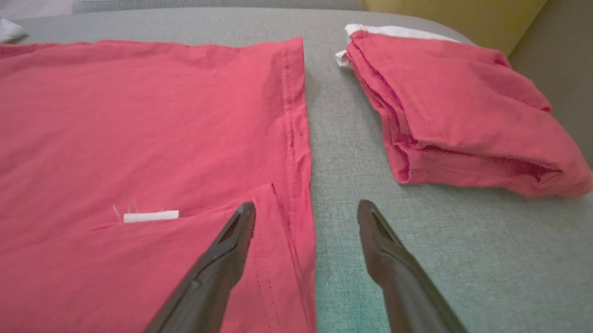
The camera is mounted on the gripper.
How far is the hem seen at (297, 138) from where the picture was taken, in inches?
6.8

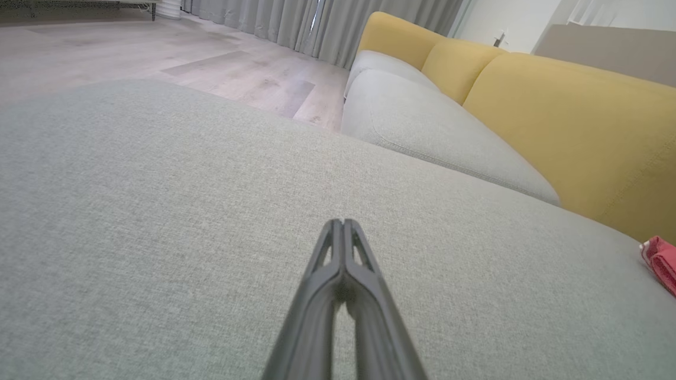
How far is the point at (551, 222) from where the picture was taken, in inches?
15.9

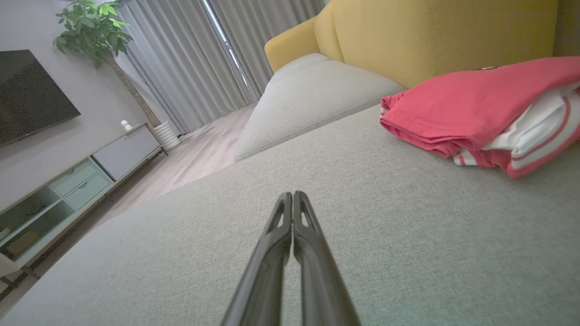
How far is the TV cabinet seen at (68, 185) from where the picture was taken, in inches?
68.1

